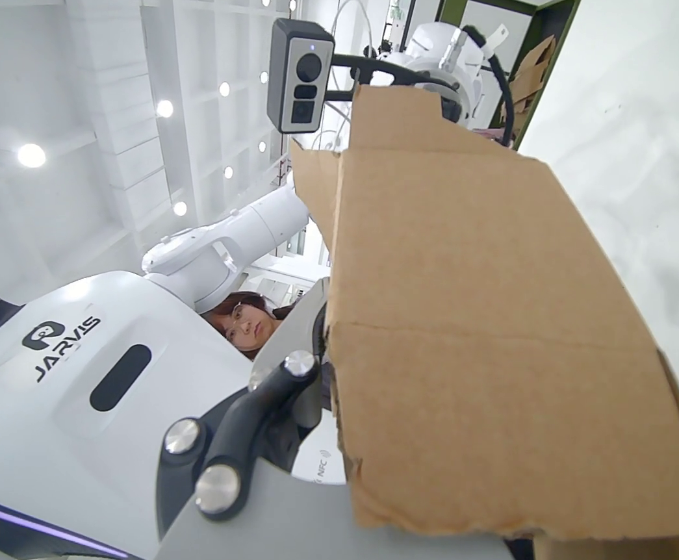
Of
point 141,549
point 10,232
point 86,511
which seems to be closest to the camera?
point 86,511

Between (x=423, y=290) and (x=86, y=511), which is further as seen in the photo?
(x=86, y=511)

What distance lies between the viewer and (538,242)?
0.09 meters

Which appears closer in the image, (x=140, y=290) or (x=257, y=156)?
(x=140, y=290)

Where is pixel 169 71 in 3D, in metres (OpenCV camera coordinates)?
(-2.251, -2.749, 3.931)

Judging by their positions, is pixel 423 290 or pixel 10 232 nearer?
pixel 423 290

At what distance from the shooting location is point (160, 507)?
0.06 metres

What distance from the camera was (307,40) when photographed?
0.609ft

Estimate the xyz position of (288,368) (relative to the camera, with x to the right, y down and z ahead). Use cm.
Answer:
(-1.4, 2.3, 8.2)

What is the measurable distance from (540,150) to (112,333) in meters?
0.61

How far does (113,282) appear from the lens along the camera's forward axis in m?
0.36

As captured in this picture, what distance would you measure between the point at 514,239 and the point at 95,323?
1.190ft

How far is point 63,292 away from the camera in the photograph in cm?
32.7

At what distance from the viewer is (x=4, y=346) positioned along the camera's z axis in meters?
0.27

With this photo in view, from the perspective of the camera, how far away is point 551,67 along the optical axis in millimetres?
646

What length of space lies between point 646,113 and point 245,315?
905 mm

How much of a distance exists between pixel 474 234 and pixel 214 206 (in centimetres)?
601.2

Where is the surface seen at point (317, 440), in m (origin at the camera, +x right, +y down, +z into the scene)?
(-0.028, 0.187, 0.359)

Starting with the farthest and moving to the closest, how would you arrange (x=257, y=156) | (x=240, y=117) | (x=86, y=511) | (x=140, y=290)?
(x=257, y=156) > (x=240, y=117) > (x=140, y=290) > (x=86, y=511)

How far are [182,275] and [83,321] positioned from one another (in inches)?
7.38

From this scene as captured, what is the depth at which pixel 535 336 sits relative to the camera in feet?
0.23

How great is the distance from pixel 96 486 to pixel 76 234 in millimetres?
4607

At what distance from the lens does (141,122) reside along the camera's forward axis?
3.83 meters
